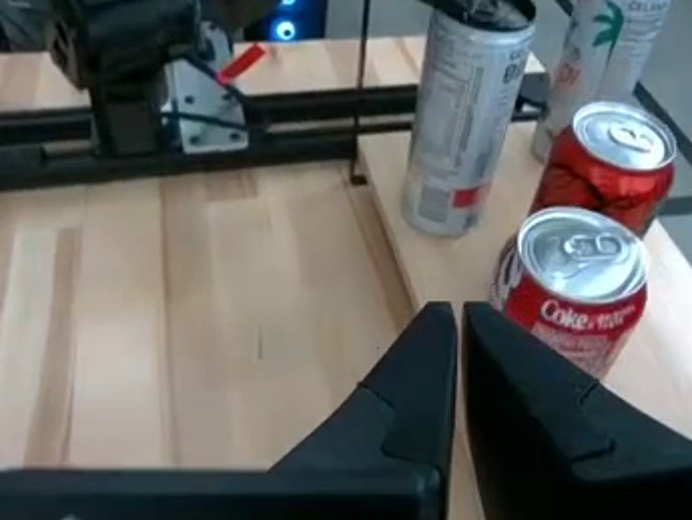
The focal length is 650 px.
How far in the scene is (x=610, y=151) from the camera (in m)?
0.312

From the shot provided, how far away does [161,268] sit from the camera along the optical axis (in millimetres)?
464

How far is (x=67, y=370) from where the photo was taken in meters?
0.409

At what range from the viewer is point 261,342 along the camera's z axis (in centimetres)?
42.9

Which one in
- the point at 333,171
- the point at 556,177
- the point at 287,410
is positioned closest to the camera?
the point at 556,177

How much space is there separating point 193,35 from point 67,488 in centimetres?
45.7

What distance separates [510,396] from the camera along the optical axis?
0.074 metres

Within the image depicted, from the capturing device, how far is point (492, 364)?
81 mm

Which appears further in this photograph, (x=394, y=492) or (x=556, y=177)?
(x=556, y=177)

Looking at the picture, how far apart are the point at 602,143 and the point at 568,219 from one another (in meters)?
0.063

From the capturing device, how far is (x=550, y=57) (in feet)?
7.540

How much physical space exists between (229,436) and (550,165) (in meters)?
0.236

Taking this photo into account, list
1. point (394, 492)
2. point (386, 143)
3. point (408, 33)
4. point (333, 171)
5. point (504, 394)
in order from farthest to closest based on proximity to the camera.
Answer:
1. point (408, 33)
2. point (333, 171)
3. point (386, 143)
4. point (504, 394)
5. point (394, 492)

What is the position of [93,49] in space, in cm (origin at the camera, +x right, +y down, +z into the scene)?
(-15.7, -13.3, 41.7)

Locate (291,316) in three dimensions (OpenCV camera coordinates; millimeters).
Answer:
(-34, 37, 443)

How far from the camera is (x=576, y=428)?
0.064m

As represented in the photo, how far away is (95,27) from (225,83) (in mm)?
152

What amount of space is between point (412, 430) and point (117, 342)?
15.32 inches

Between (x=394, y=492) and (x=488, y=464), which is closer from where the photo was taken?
(x=394, y=492)

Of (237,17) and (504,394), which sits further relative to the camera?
(237,17)

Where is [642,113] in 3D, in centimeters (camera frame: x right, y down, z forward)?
(16.1, -7.9, 33.4)

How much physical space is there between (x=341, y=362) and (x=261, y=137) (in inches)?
8.24

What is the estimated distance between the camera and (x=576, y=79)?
1.398ft
